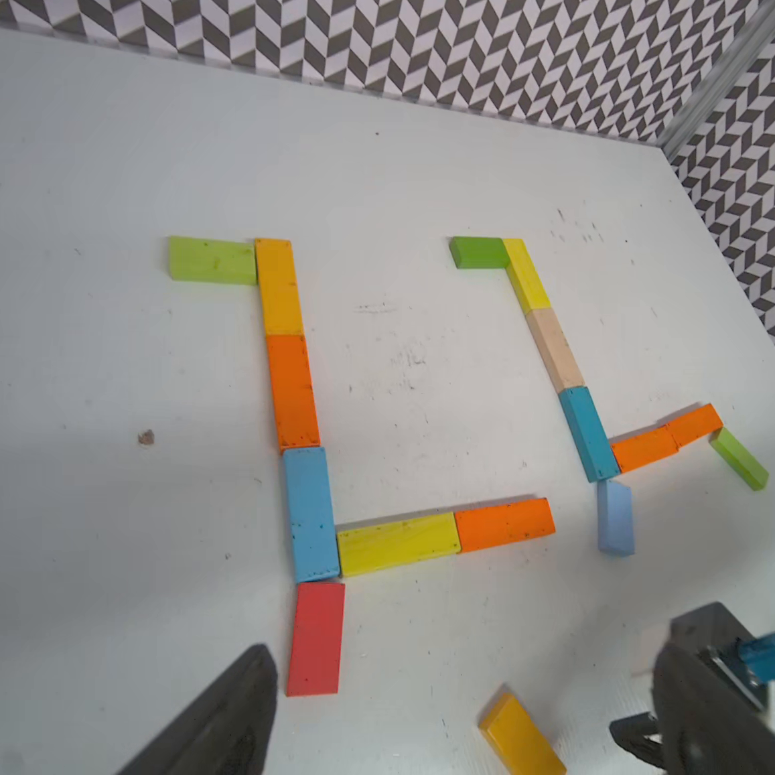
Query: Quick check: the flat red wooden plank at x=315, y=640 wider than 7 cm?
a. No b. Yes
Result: a. No
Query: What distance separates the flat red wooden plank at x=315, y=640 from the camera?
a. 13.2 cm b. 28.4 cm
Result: b. 28.4 cm
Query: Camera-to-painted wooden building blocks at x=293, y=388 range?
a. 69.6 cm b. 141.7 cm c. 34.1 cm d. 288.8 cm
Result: c. 34.1 cm
